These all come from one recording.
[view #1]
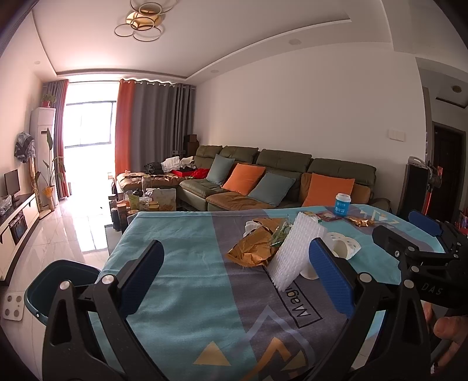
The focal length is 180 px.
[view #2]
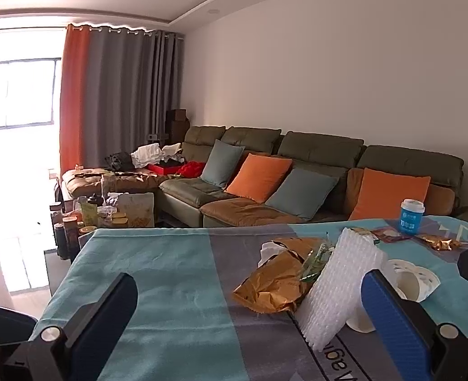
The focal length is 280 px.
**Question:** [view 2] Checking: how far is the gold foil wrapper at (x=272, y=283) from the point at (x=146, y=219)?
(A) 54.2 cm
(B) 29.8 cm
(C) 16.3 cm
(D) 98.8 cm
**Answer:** (D)

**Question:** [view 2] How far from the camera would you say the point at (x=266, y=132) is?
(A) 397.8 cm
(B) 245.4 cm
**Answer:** (B)

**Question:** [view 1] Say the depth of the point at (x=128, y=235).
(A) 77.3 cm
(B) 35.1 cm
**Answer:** (B)

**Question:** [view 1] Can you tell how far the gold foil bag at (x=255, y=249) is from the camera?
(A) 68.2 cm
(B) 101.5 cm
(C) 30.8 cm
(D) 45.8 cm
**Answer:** (C)

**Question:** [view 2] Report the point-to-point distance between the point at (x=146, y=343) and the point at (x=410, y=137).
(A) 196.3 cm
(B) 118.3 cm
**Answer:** (A)

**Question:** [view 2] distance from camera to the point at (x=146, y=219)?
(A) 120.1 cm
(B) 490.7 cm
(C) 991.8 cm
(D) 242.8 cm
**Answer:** (A)

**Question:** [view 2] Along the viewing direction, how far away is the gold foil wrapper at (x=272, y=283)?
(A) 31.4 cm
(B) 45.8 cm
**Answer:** (A)

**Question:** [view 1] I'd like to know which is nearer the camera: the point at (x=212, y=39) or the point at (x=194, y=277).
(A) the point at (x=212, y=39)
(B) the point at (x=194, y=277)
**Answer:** (B)

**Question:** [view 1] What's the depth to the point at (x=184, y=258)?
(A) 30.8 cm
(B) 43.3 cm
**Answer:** (A)

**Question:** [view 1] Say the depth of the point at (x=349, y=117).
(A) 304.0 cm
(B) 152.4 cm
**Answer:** (B)

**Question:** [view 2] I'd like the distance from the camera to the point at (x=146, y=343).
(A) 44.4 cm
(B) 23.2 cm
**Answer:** (B)

